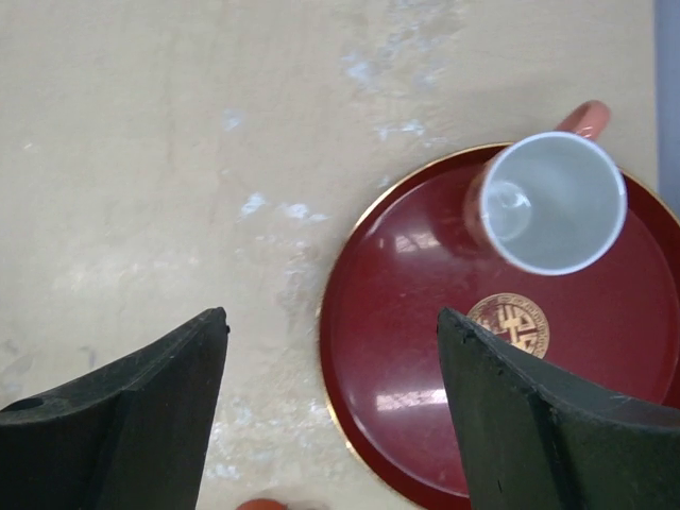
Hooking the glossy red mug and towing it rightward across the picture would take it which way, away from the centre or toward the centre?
away from the centre
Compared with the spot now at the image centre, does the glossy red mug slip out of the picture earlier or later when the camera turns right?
later
